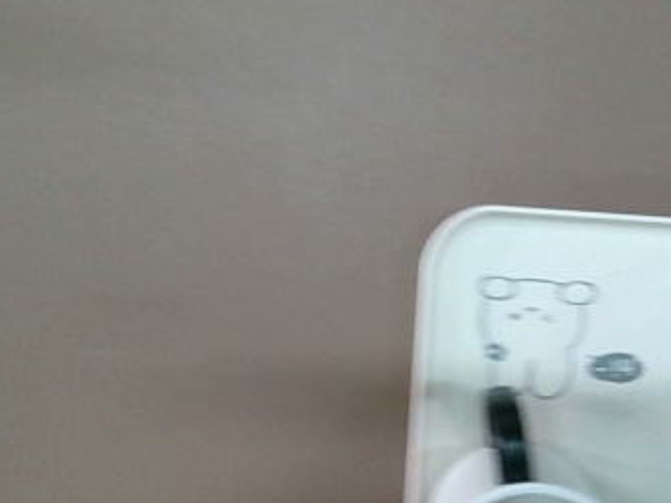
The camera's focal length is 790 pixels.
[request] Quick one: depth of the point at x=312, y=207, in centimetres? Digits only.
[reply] 40.4
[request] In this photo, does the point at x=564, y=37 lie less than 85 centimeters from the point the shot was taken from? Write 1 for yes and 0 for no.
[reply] 1
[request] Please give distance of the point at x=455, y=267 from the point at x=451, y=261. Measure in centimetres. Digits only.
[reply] 0.4
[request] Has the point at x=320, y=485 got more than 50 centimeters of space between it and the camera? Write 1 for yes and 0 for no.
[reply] 0
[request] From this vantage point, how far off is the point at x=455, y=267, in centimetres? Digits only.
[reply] 39.5
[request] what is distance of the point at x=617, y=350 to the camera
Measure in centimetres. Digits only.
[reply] 38.9
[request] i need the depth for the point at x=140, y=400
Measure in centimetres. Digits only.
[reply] 41.5
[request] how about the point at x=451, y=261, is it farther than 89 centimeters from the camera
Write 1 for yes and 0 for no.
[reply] 0
